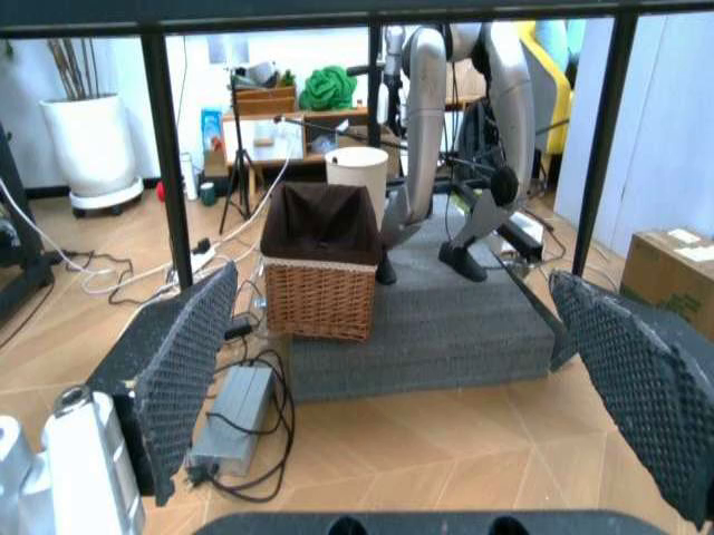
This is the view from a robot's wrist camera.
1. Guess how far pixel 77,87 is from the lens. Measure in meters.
The depth is 2.068 m.
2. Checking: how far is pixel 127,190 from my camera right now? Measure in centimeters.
Approximately 219.5 cm.
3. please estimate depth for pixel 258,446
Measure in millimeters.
Its depth is about 929 mm.
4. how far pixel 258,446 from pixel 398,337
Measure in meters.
The distance is about 0.446 m.
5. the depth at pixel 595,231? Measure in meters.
About 1.780 m.
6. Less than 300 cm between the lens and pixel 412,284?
yes
